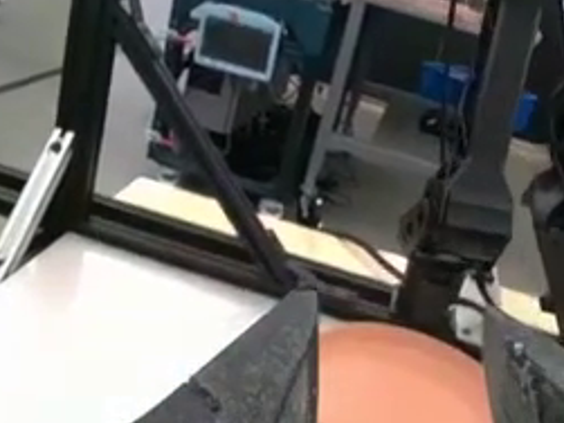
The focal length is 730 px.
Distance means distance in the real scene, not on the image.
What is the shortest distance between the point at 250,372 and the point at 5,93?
3539 millimetres

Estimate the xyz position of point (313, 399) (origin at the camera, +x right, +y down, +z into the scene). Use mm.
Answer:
(4, 24, 93)

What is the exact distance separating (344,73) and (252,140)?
49.6cm

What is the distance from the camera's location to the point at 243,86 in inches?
109.09

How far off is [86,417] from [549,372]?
45.5 cm

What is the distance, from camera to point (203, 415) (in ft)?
0.226

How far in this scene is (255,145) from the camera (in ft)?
9.772

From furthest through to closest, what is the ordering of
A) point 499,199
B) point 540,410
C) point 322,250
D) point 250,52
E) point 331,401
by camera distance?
point 250,52 > point 322,250 > point 499,199 > point 331,401 > point 540,410

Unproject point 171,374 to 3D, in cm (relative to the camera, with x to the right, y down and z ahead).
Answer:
(-8.1, 12.1, 54.9)

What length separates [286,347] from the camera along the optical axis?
0.282 feet

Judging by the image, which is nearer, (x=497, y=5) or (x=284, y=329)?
(x=284, y=329)

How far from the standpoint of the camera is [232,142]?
9.615ft

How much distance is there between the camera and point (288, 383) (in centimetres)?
7.7

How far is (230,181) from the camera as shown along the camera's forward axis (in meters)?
0.662

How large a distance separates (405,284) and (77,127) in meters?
0.334

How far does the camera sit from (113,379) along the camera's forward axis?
0.530 m

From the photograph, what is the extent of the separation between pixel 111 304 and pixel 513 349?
0.555m

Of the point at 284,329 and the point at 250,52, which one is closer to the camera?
the point at 284,329

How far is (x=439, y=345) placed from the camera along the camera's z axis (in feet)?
2.095

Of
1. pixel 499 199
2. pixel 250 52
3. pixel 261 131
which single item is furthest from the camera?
pixel 261 131

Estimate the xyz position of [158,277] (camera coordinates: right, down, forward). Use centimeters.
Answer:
(-11.1, 6.0, 66.7)

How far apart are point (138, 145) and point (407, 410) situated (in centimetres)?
258.4

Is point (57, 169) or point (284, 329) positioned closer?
point (284, 329)
